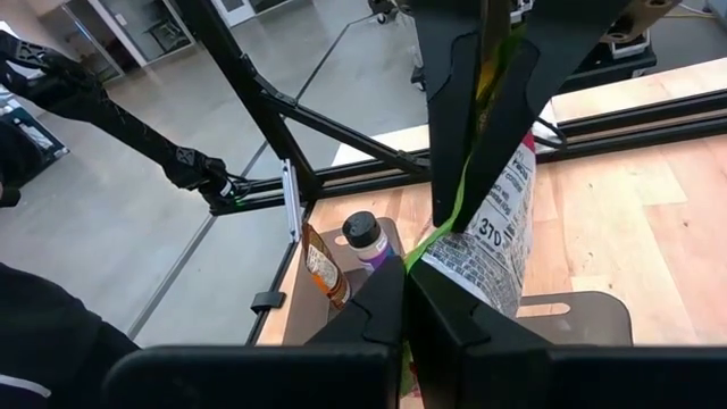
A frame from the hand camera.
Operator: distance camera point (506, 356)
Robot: Approx. 1.7 in
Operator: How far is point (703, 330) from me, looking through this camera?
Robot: Approx. 13.3 in
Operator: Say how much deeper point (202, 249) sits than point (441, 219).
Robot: Approx. 86.9 in
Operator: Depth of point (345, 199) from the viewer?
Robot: Approx. 27.4 in
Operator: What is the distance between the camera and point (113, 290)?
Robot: Approx. 93.7 in
